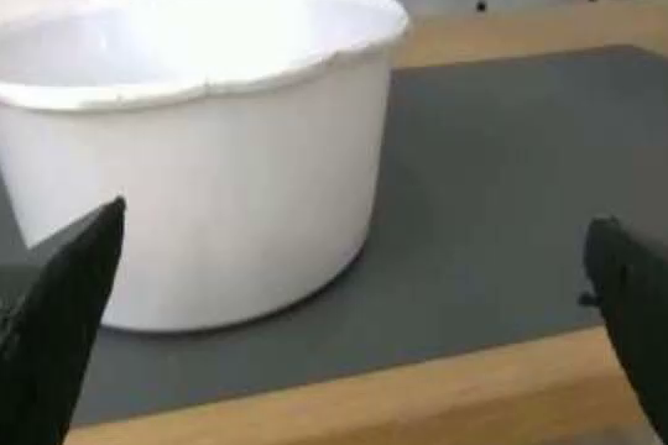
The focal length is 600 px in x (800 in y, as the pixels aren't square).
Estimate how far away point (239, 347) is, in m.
0.28
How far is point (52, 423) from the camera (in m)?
0.10
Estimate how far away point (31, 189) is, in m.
0.26
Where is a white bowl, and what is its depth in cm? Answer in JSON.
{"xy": [189, 148], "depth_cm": 23.9}
